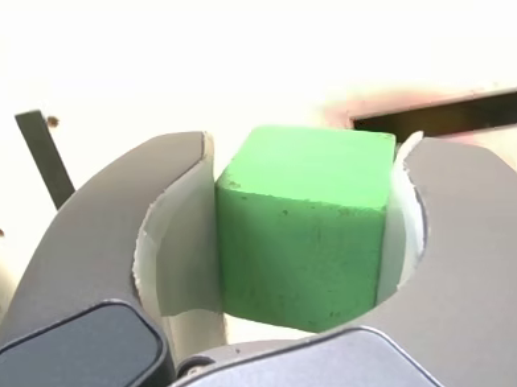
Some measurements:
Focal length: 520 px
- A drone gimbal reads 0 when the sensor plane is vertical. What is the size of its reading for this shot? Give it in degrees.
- 61 degrees
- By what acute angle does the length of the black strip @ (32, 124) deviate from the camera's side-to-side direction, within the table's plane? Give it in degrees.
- 76 degrees
